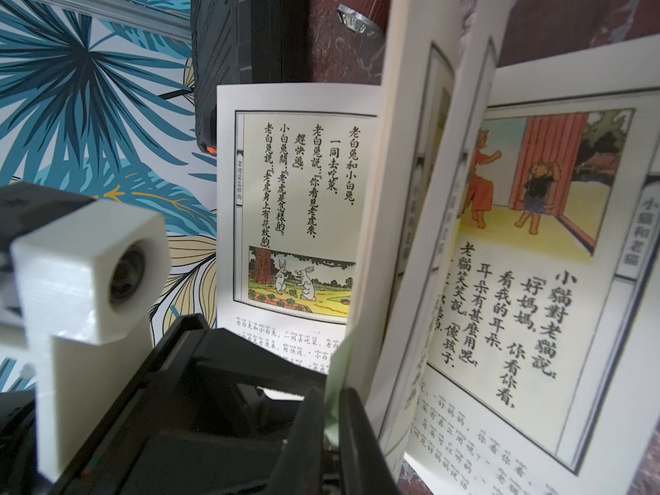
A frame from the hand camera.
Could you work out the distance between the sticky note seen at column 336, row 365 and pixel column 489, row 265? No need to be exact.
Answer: 11 cm
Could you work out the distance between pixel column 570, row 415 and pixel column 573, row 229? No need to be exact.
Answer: 8 cm
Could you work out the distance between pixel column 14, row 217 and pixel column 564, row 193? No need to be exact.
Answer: 19 cm
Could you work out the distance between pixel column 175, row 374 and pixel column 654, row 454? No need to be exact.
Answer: 20 cm
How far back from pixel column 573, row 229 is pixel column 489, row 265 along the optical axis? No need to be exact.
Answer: 3 cm
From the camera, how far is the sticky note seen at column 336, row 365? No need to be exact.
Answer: 9 cm
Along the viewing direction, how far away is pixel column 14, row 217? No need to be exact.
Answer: 7 cm
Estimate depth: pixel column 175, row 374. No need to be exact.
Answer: 12 cm
